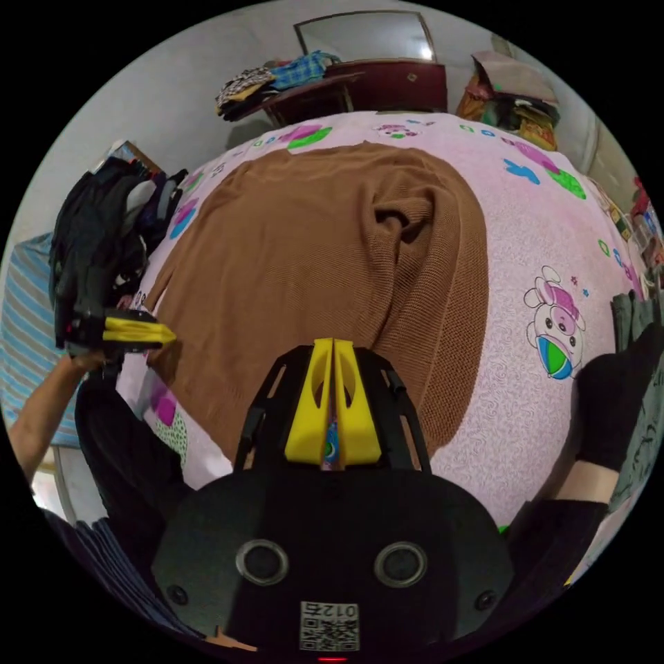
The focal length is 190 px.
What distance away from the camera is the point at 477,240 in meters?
0.153

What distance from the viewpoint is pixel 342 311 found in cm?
19.2

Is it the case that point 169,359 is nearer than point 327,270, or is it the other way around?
point 327,270

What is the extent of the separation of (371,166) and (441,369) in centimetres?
31.2

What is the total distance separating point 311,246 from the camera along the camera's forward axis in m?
0.224

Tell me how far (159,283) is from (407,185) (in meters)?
0.536

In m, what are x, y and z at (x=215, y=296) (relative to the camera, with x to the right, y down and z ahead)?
(-0.170, -0.063, 0.257)

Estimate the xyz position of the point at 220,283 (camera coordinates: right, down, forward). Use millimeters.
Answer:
(-165, -84, 260)

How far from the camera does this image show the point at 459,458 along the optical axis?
0.430ft

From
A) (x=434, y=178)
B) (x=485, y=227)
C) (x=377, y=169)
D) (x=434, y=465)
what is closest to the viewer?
(x=434, y=465)

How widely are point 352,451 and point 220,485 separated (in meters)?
0.044

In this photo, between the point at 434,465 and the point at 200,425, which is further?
the point at 200,425

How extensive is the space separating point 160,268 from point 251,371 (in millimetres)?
491

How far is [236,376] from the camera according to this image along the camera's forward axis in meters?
0.213

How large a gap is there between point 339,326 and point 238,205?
336 mm

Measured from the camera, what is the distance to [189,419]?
0.231 meters

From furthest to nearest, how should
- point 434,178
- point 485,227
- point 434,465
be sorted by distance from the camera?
point 434,178
point 485,227
point 434,465

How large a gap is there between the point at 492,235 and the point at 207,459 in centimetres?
46.4

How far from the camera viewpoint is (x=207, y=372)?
0.749 ft

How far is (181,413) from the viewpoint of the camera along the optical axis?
0.240 meters

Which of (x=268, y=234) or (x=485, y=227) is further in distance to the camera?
(x=268, y=234)

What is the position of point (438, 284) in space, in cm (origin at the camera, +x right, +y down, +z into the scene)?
(10.1, -5.0, 15.9)

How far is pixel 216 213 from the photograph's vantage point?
1.079 ft
